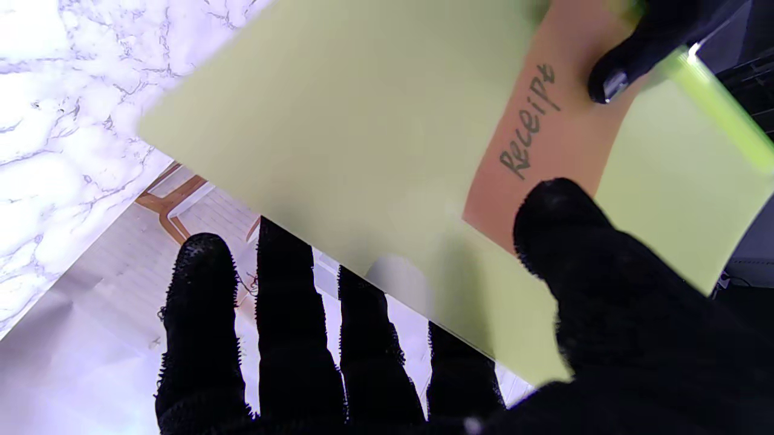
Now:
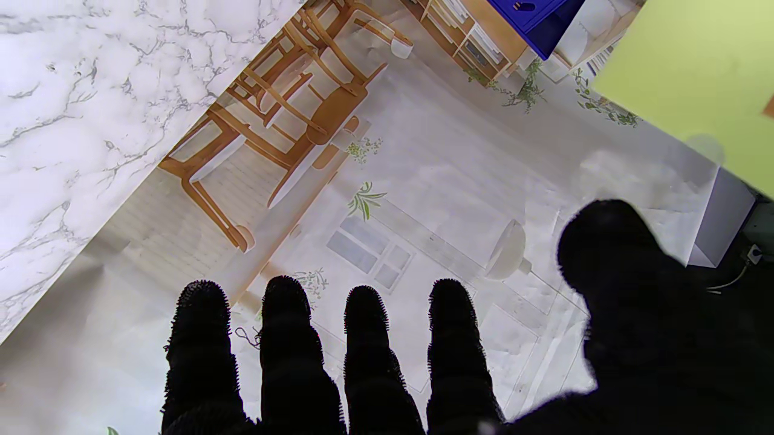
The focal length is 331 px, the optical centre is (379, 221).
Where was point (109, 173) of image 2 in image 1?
[85, 207]
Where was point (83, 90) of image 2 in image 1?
[65, 126]
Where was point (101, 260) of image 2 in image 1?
[71, 297]
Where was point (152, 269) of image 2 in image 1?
[123, 305]
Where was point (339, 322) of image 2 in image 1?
hidden
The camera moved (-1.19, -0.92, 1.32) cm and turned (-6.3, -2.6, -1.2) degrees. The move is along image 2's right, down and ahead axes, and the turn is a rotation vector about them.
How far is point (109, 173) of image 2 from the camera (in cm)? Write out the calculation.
Match in image 1: (85, 207)
Lens distortion: small
Without the rotation = (85, 207) rotated by (6.3, 2.6, 1.2) degrees = (108, 166)
Parallax in y = 166 - 173 = -7 px, too small to triangulate
Estimated depth ~ 32.8 cm
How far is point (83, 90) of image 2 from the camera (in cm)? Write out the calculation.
Match in image 1: (65, 126)
Lens distortion: small
Without the rotation = (65, 126) rotated by (6.3, 2.6, 1.2) degrees = (83, 84)
Parallax in y = 84 - 90 = -6 px, too small to triangulate
Estimated depth ~ 23.0 cm
